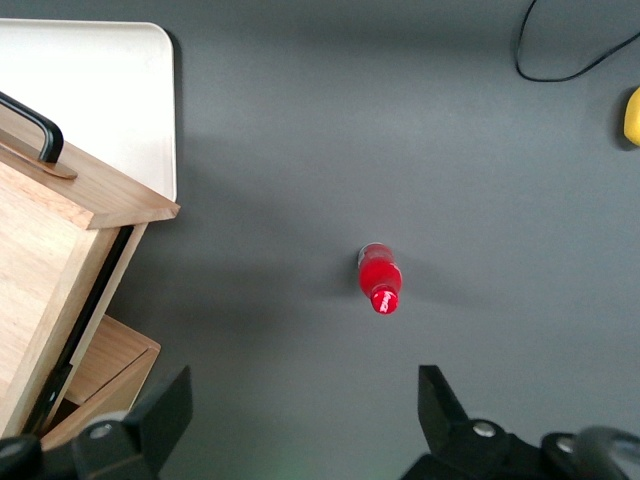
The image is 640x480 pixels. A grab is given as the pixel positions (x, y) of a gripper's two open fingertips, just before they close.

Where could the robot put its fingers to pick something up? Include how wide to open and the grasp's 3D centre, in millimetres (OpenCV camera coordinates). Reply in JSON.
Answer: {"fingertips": [[370, 314], [402, 277]], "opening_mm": 55, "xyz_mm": [69, 62, 429]}

